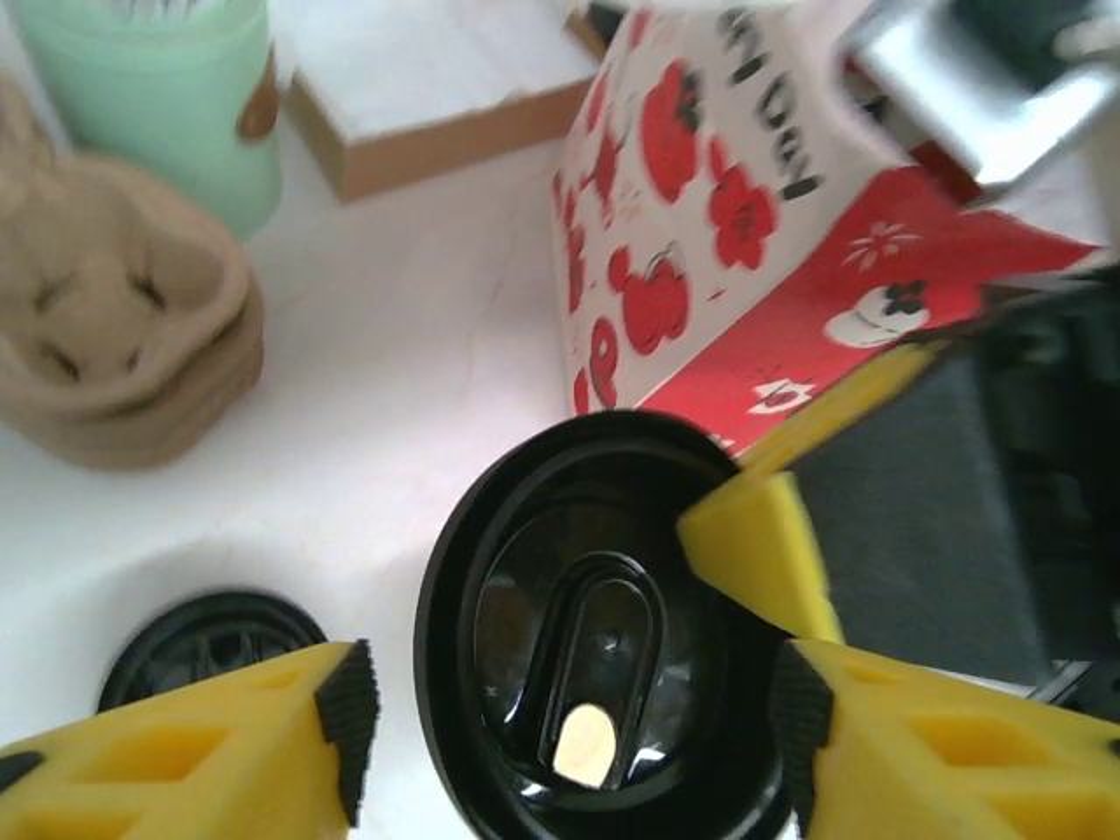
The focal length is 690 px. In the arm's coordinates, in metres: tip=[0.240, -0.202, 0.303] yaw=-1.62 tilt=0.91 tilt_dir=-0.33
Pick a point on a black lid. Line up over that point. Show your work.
Black lid: pixel (595, 674)
Going straight down, the gripper lands at: (488, 690)
Gap right in the image ≈ 0.023 m
Gap up in the image ≈ 0.003 m
Image right, in the arm's axes = (cos(yaw), sin(yaw)) = (cos(-1.62), sin(-1.62)) = (-0.049, -0.999)
Image up, in the arm's axes = (-sin(yaw), cos(yaw)) = (0.999, -0.049)
Move = gap right × image right + gap up × image up = 0.023 × (-0.049, -0.999) + 0.003 × (0.999, -0.049) = (0.002, -0.023) m
Goal = tip + move = (0.240, -0.202) + (0.002, -0.023) = (0.242, -0.225) m
Distance to move = √(0.002² + (-0.023)²) = 0.023 m
Already lined up (within 0.02 m)? 0.023 ≥ 0.02, so no
